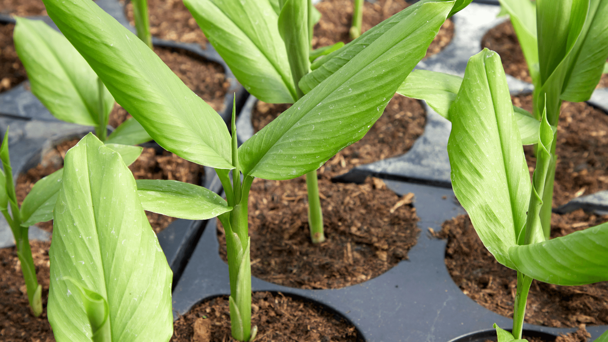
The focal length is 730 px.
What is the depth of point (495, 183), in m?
0.286
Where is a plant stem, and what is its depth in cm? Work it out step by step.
Position in the image: (314, 209)
Edge pixels: (311, 171), (317, 243)
Apparent span = sqrt((317 - 311)**2 + (243 - 171)**2) = 72 px
Physical span ~ 3.7 cm
Distance from the camera = focal length * physical span / apparent span = 730 * 3.7 / 72 = 37.5 cm
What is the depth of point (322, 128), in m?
0.271
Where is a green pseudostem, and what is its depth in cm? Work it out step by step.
Position in the image: (237, 244)
Edge pixels: (233, 100), (243, 339)
Apparent span = sqrt((243 - 233)**2 + (339 - 100)**2) = 239 px
Physical span ~ 9.7 cm
Distance from the camera = focal length * physical span / apparent span = 730 * 9.7 / 239 = 29.6 cm
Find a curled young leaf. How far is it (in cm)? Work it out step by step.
Position in the image: (489, 156)
Edge pixels: (477, 54), (500, 262)
Apparent span = sqrt((500 - 477)**2 + (262 - 54)**2) = 209 px
Physical span ~ 8.2 cm
Distance from the camera = focal length * physical span / apparent span = 730 * 8.2 / 209 = 28.6 cm
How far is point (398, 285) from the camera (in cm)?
36.1
